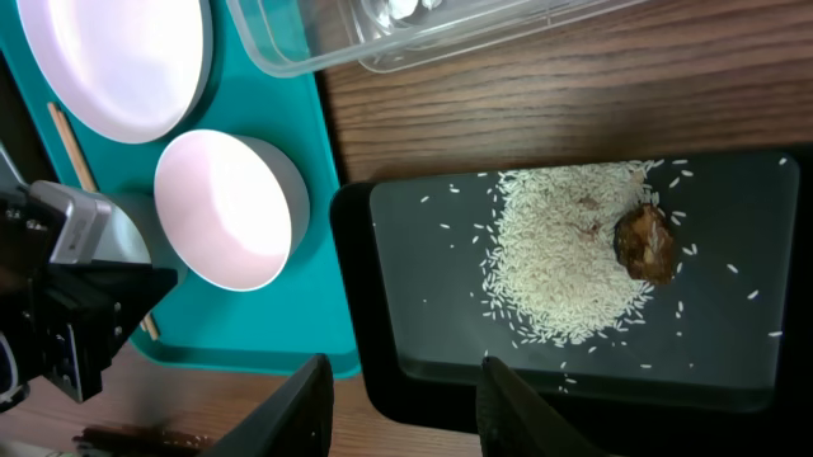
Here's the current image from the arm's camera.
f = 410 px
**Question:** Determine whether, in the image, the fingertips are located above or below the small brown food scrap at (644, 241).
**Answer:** below

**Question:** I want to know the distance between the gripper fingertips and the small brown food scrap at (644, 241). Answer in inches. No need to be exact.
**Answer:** 7

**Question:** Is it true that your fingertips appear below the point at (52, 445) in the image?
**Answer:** no

